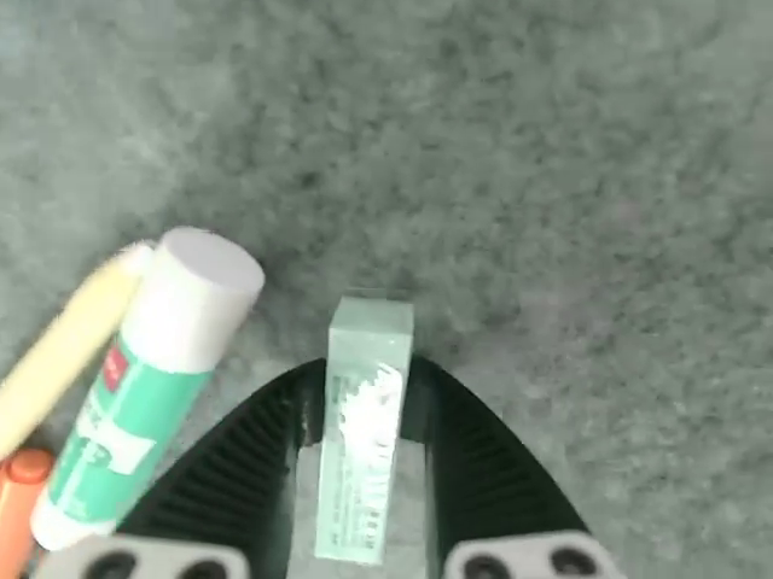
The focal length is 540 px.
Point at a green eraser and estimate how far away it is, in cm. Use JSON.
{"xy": [361, 434], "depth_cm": 11.9}
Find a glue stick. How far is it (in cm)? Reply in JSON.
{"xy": [150, 374], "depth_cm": 11.3}
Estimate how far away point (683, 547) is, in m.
0.142
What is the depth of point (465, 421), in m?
0.108
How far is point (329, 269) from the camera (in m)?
0.119
